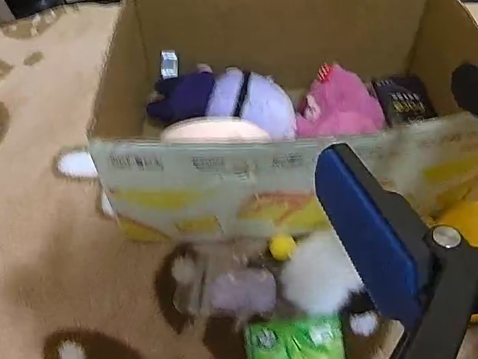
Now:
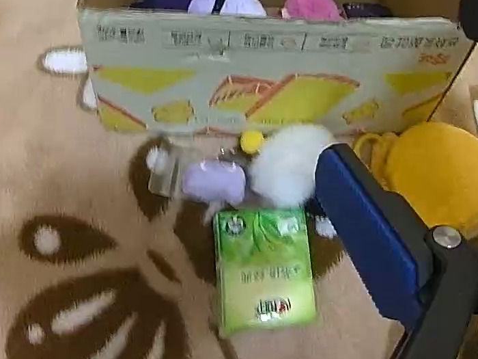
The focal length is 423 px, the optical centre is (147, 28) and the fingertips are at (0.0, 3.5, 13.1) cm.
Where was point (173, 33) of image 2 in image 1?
[193, 160]
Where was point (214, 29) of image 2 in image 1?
[237, 156]
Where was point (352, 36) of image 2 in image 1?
[383, 144]
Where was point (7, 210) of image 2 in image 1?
[28, 323]
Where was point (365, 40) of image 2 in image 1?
[398, 145]
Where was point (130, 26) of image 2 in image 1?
[146, 156]
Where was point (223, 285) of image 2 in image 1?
out of view
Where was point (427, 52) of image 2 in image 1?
[463, 143]
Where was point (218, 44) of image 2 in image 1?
[242, 167]
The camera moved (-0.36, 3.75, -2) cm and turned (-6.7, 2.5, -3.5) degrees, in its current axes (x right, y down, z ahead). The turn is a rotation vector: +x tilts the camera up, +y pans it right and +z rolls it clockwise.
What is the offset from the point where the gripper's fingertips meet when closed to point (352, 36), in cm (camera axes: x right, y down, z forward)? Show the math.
Same point in image 1: (383, 144)
Lens distortion: too large to triangulate
Estimated depth ≈ 20.5 cm
Right of the camera ≈ 10.8 cm
Down from the camera ≈ 0.4 cm
From the fingertips = (right, down, depth) - fingertips = (10.8, 0.4, 20.5) - (0.0, 3.5, 13.1) = (10.8, -3.1, 7.4) cm
Between the fingers? no
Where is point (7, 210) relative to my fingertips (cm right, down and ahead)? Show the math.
Same point in image 1: (28, 323)
Lens distortion: too large to triangulate
Estimated depth ≈ 25.2 cm
Right of the camera ≈ -9.3 cm
Down from the camera ≈ 12.1 cm
From the fingertips = (right, down, depth) - fingertips = (-9.3, 12.1, 25.2) - (0.0, 3.5, 13.1) = (-9.3, 8.6, 12.1) cm
Between the fingers? no
